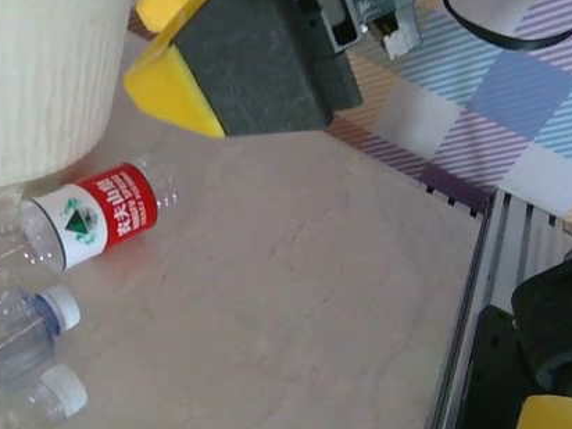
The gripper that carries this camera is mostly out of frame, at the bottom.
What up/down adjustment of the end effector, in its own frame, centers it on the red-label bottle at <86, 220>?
4.4 in down.
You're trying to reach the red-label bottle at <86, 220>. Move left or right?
Left.
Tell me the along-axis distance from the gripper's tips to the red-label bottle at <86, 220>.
12.2 in.
